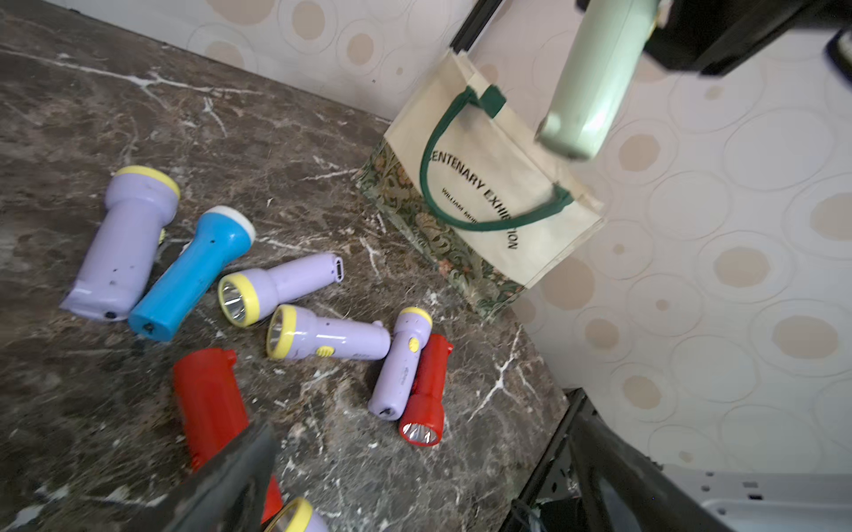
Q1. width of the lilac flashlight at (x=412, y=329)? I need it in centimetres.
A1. Approximately 3.5 centimeters.

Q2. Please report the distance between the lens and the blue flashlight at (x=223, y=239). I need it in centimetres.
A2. 26.9 centimeters or so.

